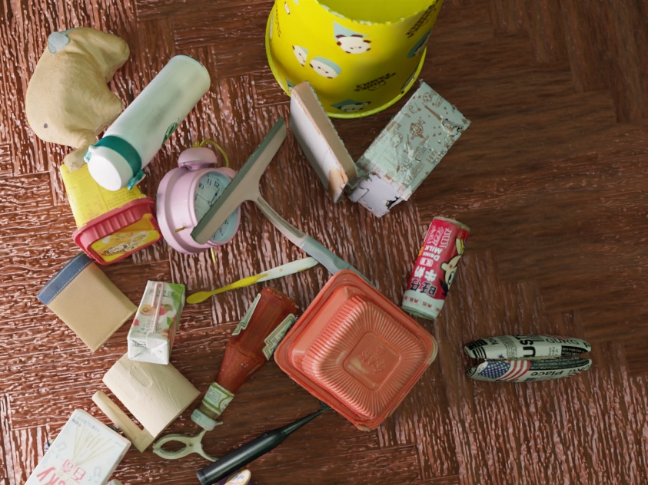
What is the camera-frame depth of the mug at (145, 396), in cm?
93.9
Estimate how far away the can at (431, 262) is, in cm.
95.3
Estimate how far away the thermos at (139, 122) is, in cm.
91.3
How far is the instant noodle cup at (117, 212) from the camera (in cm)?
94.2
